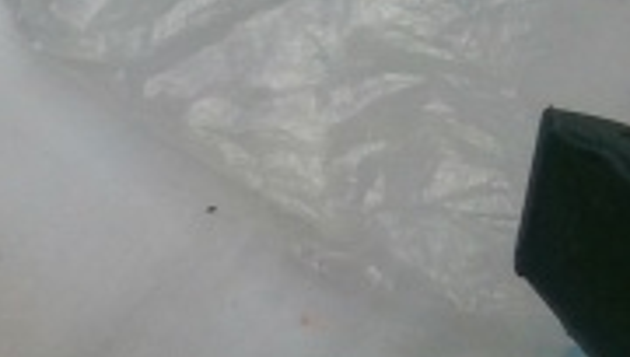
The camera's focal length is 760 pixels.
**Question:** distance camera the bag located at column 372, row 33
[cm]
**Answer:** approx. 24.1 centimetres

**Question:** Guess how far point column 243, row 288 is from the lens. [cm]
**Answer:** approx. 18.8 centimetres

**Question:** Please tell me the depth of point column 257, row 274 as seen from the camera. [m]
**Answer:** approx. 0.190 metres

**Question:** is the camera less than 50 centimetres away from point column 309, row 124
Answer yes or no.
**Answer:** yes

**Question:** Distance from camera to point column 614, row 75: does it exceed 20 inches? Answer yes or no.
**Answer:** no

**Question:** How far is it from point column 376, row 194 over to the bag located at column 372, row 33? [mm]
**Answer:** approx. 63 millimetres

